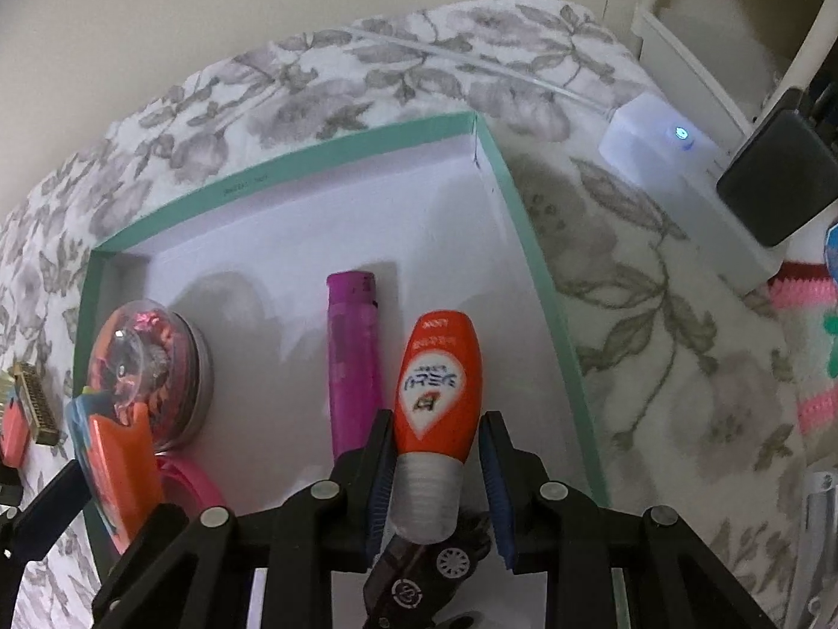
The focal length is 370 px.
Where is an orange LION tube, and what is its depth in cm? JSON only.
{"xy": [439, 387], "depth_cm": 10.7}
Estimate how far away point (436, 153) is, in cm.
16.2
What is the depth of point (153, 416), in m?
0.119
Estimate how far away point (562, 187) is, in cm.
16.4
